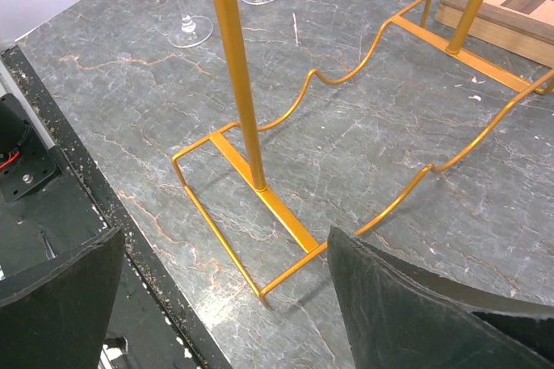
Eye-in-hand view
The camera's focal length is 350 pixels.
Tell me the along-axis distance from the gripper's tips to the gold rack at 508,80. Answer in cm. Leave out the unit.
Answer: 18.6
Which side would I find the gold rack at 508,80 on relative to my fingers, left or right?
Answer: right
